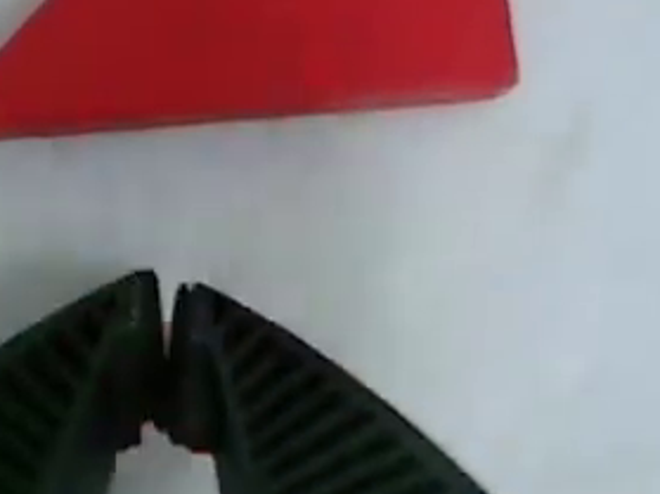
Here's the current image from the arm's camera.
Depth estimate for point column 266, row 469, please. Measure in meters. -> I'd estimate 0.095 meters.
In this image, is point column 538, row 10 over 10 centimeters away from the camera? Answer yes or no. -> yes
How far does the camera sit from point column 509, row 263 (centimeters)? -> 15.2 centimeters or so.
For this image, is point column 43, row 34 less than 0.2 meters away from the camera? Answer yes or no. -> yes
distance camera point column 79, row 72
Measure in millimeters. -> About 134 millimeters.
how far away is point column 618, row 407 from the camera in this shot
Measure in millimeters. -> I'd say 154 millimeters.
